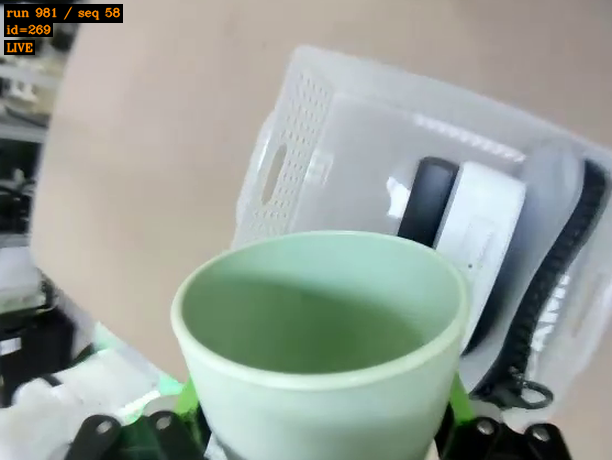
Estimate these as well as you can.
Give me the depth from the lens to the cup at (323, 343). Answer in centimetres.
13.8 cm
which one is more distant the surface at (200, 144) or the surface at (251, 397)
the surface at (200, 144)
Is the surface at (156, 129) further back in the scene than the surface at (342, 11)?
yes
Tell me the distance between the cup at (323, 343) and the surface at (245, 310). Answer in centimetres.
3.2 cm
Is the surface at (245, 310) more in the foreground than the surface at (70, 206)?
yes
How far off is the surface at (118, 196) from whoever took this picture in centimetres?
52.9 cm
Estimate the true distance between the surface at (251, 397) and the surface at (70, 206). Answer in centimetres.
65.7 cm
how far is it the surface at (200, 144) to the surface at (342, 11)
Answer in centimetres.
21.8 cm
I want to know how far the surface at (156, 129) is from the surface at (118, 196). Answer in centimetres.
11.9 cm
